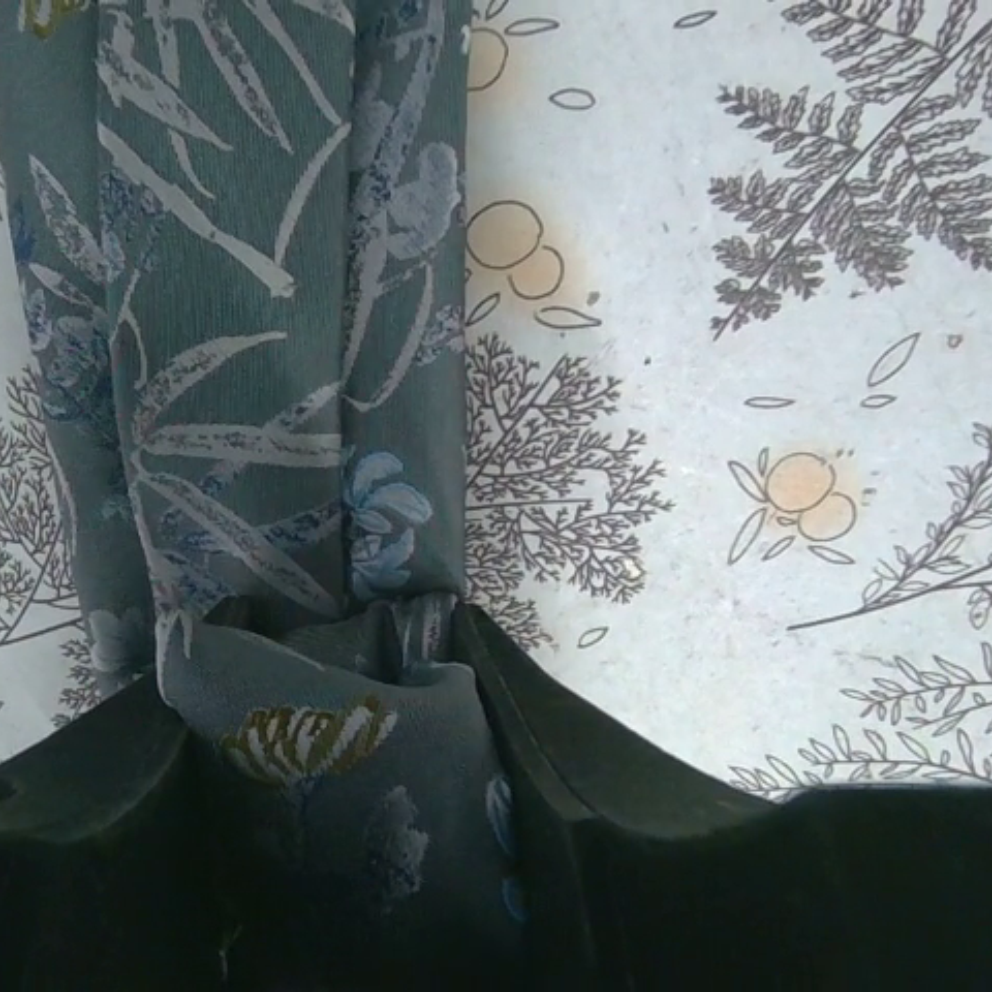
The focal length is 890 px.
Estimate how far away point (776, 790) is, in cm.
15.6
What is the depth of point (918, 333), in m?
0.129
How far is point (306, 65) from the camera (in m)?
0.116
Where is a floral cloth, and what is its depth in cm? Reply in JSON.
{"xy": [228, 133], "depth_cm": 12.0}
